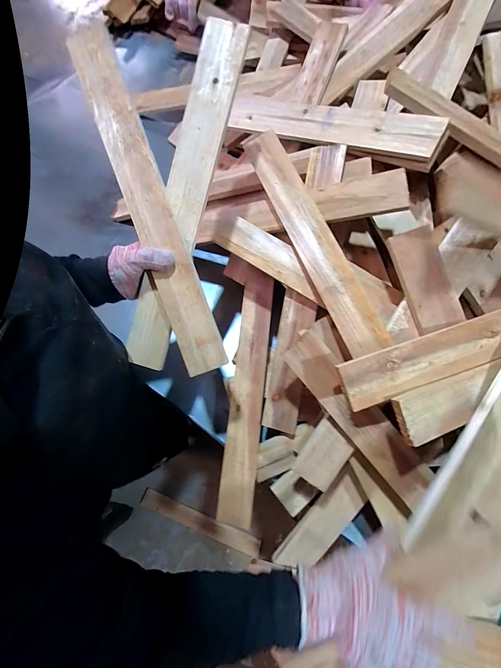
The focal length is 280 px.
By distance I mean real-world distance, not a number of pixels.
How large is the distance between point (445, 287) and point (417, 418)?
0.193 m

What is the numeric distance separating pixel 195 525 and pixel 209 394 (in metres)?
0.836

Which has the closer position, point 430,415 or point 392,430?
point 430,415

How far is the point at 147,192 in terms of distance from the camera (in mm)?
390

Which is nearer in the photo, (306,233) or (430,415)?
(430,415)

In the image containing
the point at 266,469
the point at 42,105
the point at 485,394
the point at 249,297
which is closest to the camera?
the point at 485,394

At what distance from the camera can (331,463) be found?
432 millimetres

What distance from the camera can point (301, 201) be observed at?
468 millimetres

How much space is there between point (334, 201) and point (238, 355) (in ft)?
1.050

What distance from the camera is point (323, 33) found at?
1.753 ft

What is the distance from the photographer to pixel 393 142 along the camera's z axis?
0.456 m

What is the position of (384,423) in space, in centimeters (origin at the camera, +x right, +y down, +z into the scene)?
(19.3, 12.8, 40.7)

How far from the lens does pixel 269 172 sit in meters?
0.494

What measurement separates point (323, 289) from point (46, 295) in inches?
13.98

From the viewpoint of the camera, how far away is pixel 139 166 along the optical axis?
39.1cm

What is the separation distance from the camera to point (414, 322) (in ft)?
1.367

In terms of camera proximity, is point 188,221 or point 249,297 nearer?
point 188,221

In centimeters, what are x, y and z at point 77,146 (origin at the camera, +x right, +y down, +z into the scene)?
(-50.9, -55.3, 83.5)

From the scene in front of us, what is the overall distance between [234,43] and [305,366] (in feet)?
1.467

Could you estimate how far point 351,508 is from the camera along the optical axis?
478mm

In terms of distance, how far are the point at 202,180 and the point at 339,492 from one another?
0.542 meters

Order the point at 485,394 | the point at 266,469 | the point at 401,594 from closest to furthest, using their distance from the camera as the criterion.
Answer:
the point at 401,594, the point at 485,394, the point at 266,469

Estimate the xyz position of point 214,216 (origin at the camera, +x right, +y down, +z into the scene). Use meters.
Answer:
(-0.073, -0.236, 0.570)
